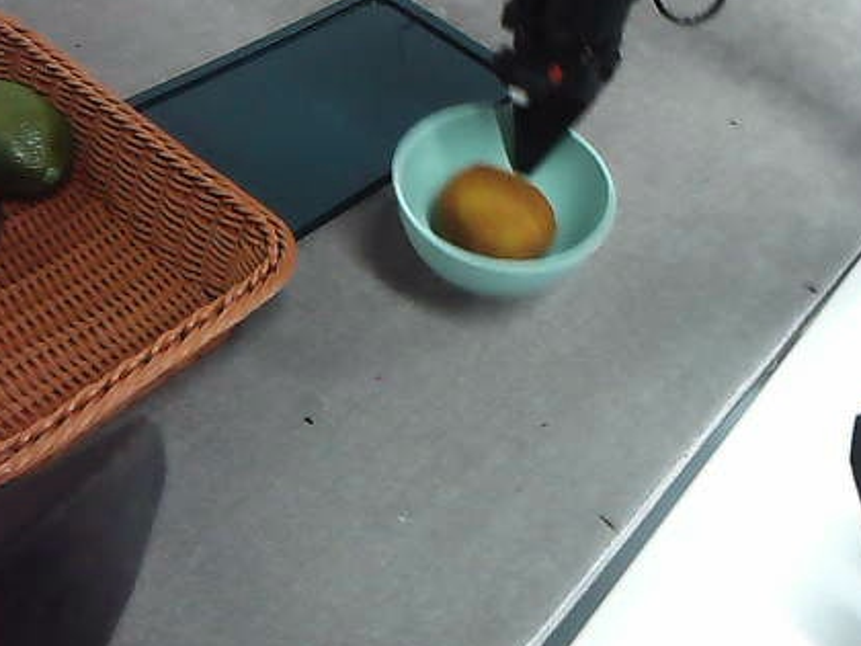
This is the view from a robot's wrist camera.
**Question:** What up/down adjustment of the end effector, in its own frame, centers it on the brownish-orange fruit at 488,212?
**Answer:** down 11.1 centimetres

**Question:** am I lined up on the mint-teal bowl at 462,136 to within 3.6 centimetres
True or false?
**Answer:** false

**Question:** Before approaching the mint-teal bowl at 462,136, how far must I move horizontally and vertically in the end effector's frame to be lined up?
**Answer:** left 3.1 centimetres; down 8.2 centimetres

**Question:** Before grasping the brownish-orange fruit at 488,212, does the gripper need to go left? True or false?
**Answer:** true

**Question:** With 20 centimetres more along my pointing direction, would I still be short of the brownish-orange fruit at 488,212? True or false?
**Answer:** true

